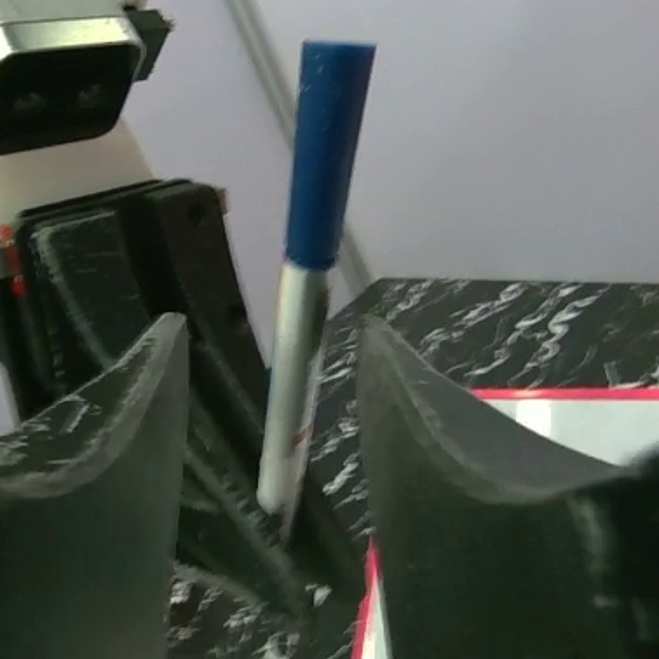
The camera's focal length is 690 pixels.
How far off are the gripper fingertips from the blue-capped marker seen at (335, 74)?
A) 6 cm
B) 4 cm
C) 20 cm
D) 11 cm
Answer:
A
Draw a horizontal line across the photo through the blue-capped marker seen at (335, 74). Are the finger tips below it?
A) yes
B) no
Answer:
A
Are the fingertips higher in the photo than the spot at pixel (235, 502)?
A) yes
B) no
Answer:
A
